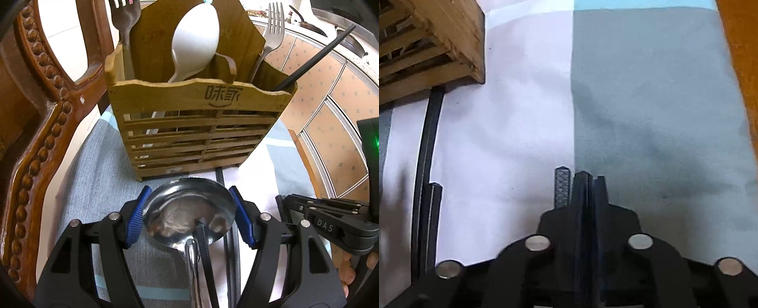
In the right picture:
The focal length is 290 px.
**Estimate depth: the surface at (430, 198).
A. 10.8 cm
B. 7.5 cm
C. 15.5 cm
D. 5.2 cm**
C.

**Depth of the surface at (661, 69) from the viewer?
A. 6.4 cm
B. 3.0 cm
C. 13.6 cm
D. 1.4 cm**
C.

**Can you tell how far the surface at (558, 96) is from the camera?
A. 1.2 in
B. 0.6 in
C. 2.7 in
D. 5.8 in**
D.

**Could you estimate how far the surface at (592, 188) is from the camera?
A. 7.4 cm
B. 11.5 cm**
B.

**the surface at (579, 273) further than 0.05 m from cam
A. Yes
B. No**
A.

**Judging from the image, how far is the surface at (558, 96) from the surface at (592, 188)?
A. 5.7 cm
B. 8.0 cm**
A.

